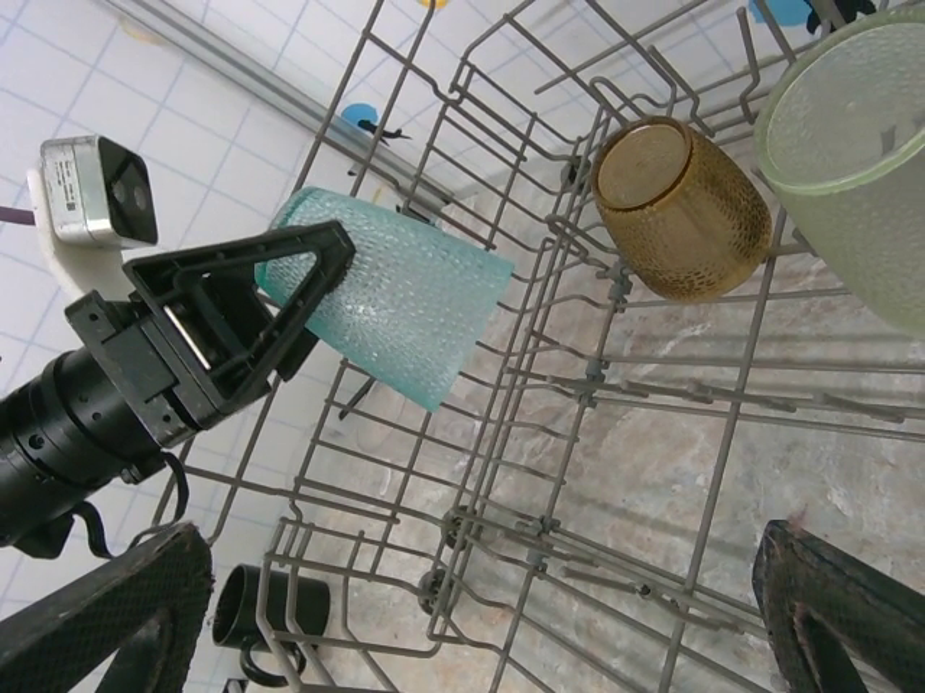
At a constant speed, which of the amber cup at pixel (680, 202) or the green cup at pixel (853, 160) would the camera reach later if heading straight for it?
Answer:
the amber cup
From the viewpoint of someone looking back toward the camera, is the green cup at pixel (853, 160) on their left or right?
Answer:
left
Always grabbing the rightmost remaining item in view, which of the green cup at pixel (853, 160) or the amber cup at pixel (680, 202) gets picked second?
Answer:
the amber cup
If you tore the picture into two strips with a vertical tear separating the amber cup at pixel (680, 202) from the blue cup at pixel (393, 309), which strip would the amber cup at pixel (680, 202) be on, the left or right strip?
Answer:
right
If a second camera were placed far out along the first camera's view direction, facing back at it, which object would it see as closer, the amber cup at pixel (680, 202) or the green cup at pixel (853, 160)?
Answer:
the amber cup
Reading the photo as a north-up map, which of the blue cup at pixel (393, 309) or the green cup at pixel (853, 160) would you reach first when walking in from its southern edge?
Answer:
the blue cup
